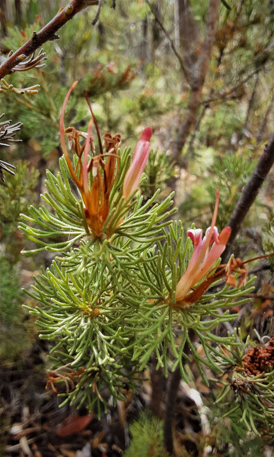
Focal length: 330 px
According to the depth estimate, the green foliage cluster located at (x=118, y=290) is 11.8 centimetres from the camera.
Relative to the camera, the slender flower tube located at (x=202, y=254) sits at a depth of 11.3 centimetres.
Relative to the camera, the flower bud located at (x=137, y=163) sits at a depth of 10.5 centimetres.
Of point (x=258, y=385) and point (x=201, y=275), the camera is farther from point (x=258, y=385).
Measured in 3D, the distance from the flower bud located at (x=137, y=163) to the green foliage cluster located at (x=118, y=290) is 4.5 centimetres.
